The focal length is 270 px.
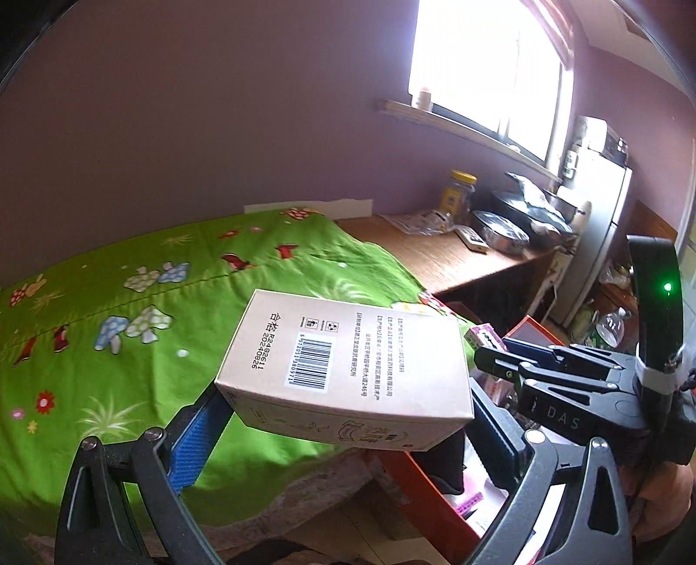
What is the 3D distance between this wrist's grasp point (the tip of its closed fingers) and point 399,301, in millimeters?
185

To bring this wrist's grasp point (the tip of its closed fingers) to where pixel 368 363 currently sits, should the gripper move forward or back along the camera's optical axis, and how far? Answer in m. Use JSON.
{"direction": "back", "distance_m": 0.036}

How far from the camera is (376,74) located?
41.7 centimetres

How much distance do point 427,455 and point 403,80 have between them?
2.308ft

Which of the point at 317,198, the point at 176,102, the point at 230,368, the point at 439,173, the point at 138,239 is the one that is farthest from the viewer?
the point at 439,173

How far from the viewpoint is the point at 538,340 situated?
350 millimetres

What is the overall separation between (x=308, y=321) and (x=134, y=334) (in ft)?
0.715

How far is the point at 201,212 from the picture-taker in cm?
42.7

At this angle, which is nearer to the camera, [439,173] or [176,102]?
[176,102]

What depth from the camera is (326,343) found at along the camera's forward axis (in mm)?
99

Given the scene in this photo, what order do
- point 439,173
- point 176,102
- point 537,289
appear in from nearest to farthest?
point 176,102
point 439,173
point 537,289

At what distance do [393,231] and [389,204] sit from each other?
0.394ft

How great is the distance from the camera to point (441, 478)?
220 mm

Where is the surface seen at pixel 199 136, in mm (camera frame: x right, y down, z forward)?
(-244, -279, 345)

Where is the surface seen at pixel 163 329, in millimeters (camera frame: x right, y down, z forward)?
(-176, 28, 219)

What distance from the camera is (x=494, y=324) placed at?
0.810 meters

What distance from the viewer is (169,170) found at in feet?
1.145

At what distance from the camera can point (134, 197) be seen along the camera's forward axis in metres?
0.336

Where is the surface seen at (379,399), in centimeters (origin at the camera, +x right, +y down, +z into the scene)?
(1.2, 3.3, 8.5)

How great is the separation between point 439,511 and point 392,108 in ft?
2.154

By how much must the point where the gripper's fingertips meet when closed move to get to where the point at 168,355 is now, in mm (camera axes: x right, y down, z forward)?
(-153, 13, 66)

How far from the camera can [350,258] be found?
0.361 metres

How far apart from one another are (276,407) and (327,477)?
230 millimetres

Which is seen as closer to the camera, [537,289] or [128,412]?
[128,412]

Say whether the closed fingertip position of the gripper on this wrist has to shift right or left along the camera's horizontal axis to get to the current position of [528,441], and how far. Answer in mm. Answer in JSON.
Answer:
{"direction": "right", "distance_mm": 58}

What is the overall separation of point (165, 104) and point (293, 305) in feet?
1.479
